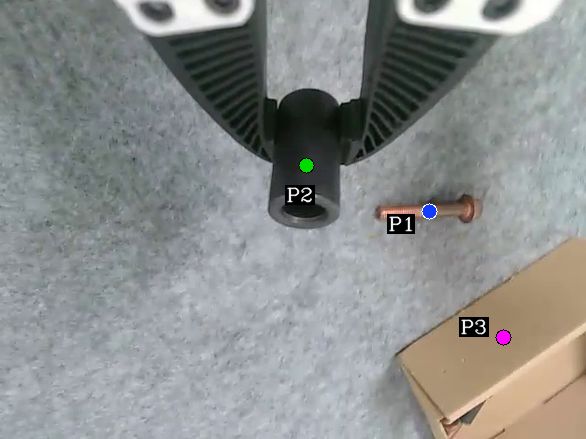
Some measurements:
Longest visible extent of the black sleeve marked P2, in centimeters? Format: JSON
{"result_cm": 4.2}
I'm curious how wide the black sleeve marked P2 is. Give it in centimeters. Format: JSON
{"result_cm": 2.0}
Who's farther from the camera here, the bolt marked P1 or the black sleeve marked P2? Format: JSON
{"result": "bolt"}
